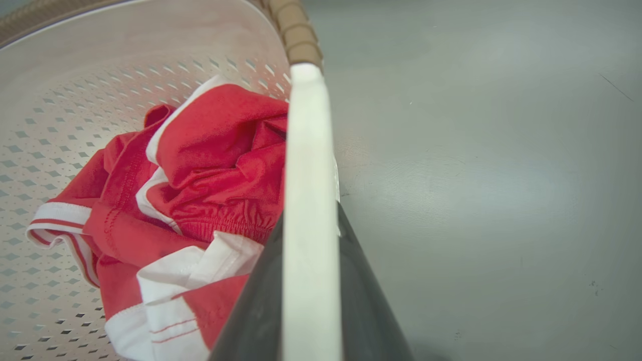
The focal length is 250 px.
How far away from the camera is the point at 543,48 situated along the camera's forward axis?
324 millimetres

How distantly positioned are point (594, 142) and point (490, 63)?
0.556ft

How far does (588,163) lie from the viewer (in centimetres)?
30.3

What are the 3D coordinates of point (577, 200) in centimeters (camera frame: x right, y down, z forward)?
(32.4, 0.0, 30.1)

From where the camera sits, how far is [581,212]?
297 mm

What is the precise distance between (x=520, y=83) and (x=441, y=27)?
139 millimetres

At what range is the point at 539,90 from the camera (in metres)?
0.32

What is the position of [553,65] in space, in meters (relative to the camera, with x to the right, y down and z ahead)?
(0.315, -0.184, 0.320)

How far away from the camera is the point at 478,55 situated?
34.6 cm

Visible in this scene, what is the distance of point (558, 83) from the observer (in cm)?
31.8

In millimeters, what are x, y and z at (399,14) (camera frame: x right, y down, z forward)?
(120, -290, 376)

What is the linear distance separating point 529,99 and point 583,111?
0.07 meters

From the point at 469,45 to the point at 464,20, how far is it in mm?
41

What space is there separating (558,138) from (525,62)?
11.4 cm

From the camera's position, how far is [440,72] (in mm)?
338

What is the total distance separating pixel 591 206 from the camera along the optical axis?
0.30 meters

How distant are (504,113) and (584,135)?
10.1 centimetres

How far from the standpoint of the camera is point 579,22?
312 millimetres
